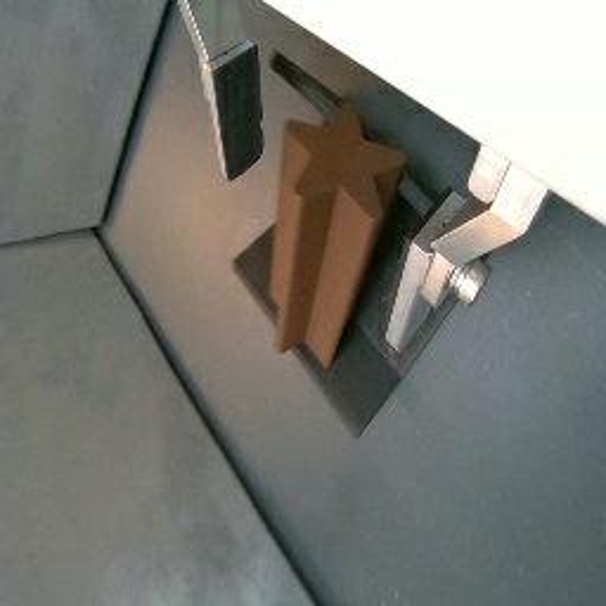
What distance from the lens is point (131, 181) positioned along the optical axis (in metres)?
0.36

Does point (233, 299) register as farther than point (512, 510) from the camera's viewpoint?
Yes

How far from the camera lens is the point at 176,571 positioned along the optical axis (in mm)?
284

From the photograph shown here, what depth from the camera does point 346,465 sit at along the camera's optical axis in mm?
264

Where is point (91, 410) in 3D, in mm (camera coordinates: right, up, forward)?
(-182, -72, 326)

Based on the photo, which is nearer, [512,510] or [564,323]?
[564,323]

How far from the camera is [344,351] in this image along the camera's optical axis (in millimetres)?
234

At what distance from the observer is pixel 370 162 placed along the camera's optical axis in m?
0.16

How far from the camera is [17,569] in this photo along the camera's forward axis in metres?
0.28

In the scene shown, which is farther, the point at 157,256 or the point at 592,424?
the point at 157,256

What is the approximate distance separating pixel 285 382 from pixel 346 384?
0.07 m

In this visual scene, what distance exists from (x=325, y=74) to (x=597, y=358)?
199 millimetres

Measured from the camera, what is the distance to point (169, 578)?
0.928 feet

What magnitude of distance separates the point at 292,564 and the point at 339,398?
141 millimetres

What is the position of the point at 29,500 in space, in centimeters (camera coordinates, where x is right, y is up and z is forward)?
(-22.0, -12.2, 30.1)

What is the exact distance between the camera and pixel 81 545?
290mm

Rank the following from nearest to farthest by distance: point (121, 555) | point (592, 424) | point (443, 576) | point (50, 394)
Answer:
point (592, 424), point (443, 576), point (121, 555), point (50, 394)

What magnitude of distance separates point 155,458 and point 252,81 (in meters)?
0.26

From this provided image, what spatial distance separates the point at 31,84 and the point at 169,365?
0.22 m

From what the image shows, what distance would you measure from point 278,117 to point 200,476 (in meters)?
0.22

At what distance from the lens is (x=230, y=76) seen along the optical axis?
0.453 feet

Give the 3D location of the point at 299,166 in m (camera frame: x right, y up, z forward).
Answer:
(0.001, 0.045, 0.162)

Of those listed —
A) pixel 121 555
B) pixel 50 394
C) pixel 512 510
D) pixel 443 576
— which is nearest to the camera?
pixel 512 510
